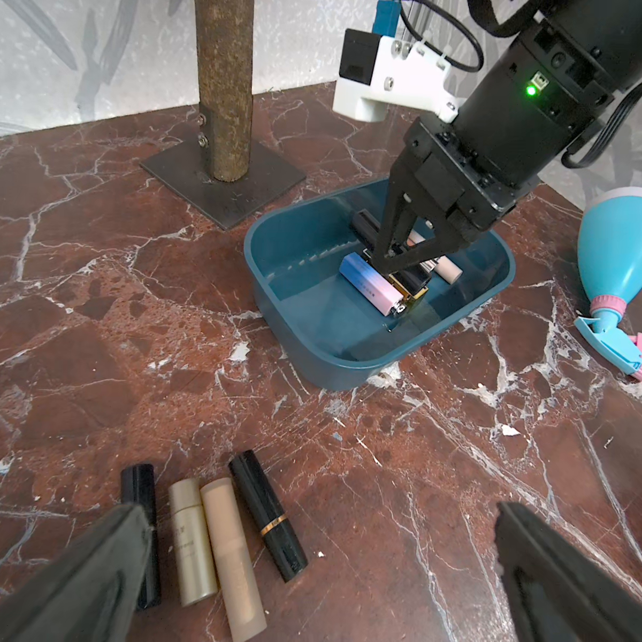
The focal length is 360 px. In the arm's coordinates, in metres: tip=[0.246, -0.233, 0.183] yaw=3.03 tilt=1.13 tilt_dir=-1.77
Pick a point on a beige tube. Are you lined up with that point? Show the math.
Beige tube: at (232, 555)
Going straight down, the gripper lands at: (269, 577)
Gap right in the picture: about -0.024 m
Gap up in the picture: about 0.008 m
Picture right, in the arm's axes = (cos(yaw), sin(yaw)) = (cos(3.03), sin(3.03)) = (-0.994, 0.111)
Picture up, in the arm's axes = (-sin(yaw), cos(yaw)) = (-0.111, -0.994)
Move = gap right * picture right + gap up * picture up = -0.024 * (-0.994, 0.111) + 0.008 * (-0.111, -0.994) = (0.023, -0.011) m
New position = tip + move = (0.246, -0.233) + (0.023, -0.011) = (0.269, -0.244) m
Distance to move = sqrt(0.023^2 + (-0.011)^2) = 0.025 m
Lined up (within 0.02 m)? 0.025 >= 0.02, so no
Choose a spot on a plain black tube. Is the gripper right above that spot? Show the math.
Plain black tube: at (140, 488)
Going straight down, the gripper lands at: (269, 577)
Gap right in the picture: about -0.087 m
Gap up in the picture: about 0.042 m
Picture right, in the arm's axes = (cos(yaw), sin(yaw)) = (cos(3.03), sin(3.03)) = (-0.994, 0.111)
Picture up, in the arm's axes = (-sin(yaw), cos(yaw)) = (-0.111, -0.994)
Move = gap right * picture right + gap up * picture up = -0.087 * (-0.994, 0.111) + 0.042 * (-0.111, -0.994) = (0.082, -0.051) m
New position = tip + move = (0.246, -0.233) + (0.082, -0.051) = (0.328, -0.284) m
Distance to move = sqrt(0.082^2 + (-0.051)^2) = 0.097 m
Lined up (within 0.02 m)? 0.097 >= 0.02, so no
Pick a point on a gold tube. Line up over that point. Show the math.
Gold tube: at (191, 540)
Going straight down, the gripper lands at: (269, 577)
Gap right in the picture: about -0.050 m
Gap up in the picture: about 0.016 m
Picture right, in the arm's axes = (cos(yaw), sin(yaw)) = (cos(3.03), sin(3.03)) = (-0.994, 0.111)
Picture up, in the arm's axes = (-sin(yaw), cos(yaw)) = (-0.111, -0.994)
Move = gap right * picture right + gap up * picture up = -0.050 * (-0.994, 0.111) + 0.016 * (-0.111, -0.994) = (0.048, -0.021) m
New position = tip + move = (0.246, -0.233) + (0.048, -0.021) = (0.294, -0.254) m
Distance to move = sqrt(0.048^2 + (-0.021)^2) = 0.052 m
Lined up already (within 0.02 m)? 0.052 >= 0.02, so no
